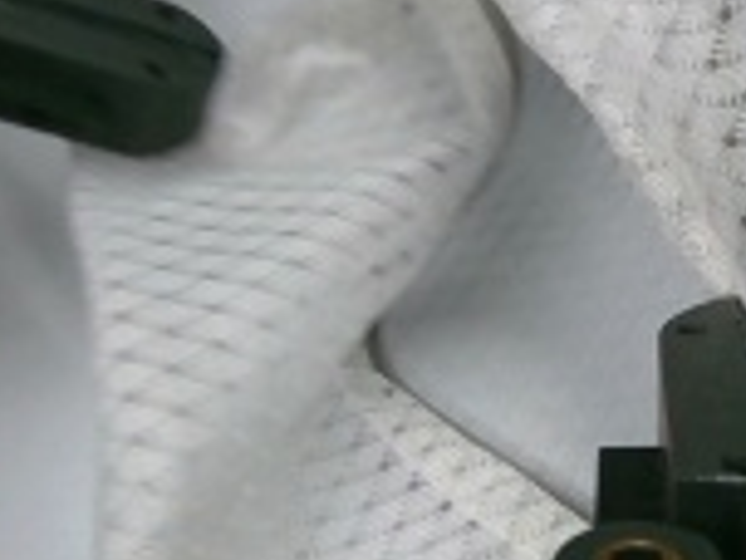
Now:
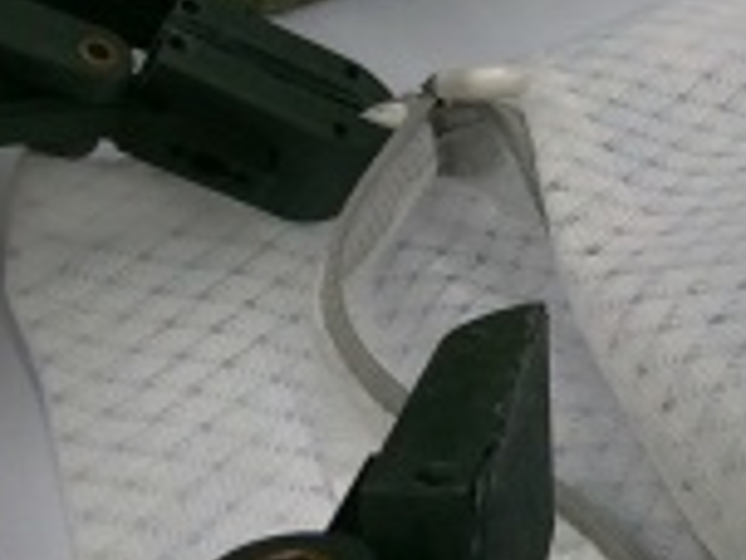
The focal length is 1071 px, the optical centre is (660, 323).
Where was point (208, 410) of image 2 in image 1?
[20, 346]
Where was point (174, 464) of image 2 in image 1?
out of view
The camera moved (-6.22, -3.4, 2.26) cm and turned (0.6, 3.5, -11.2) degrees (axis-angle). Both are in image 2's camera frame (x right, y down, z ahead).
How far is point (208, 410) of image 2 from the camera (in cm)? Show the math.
In image 1: (20, 346)
Lens distortion: small
With the camera's turn undone = (20, 346) rotated by (-0.6, -3.5, 11.2) degrees = (-65, 222)
Shift in x = -65 − 208 = -273 px
Pixels from centre = -65 − 660 = -725 px
Depth = (focal length × move right − pixels from centre × move ahead) ÷ shift = (1071 × (-6.22) − (-725) × 2.26) ÷ (-273) = (-6661.62 − (-1638.5)) ÷ (-273) = -5023.12 ÷ (-273) = 18.4 cm
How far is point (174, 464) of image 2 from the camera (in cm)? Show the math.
In image 1: out of view, so can't triangulate
Estimated depth ≈ 17.5 cm
